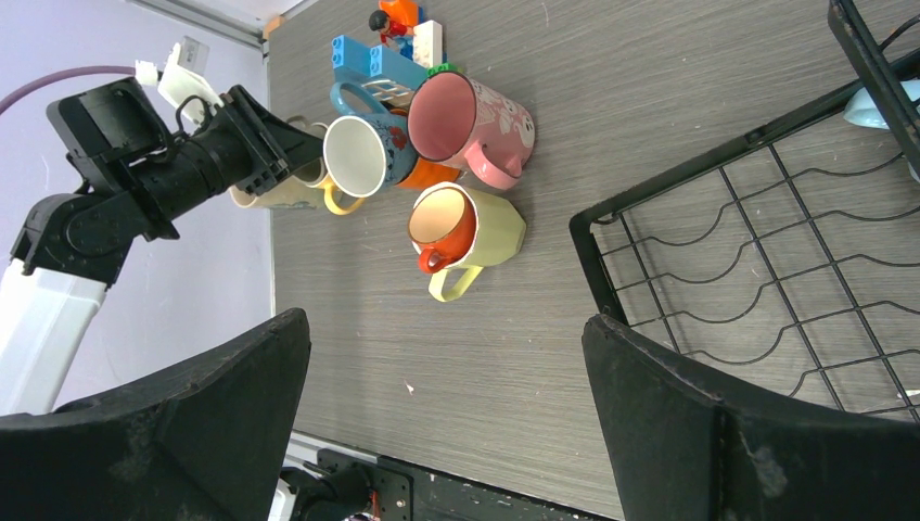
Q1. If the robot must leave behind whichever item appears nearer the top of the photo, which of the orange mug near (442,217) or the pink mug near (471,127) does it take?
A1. the orange mug

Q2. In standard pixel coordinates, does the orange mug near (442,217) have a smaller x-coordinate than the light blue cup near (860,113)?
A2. yes

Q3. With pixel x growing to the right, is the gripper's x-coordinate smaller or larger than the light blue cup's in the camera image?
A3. smaller

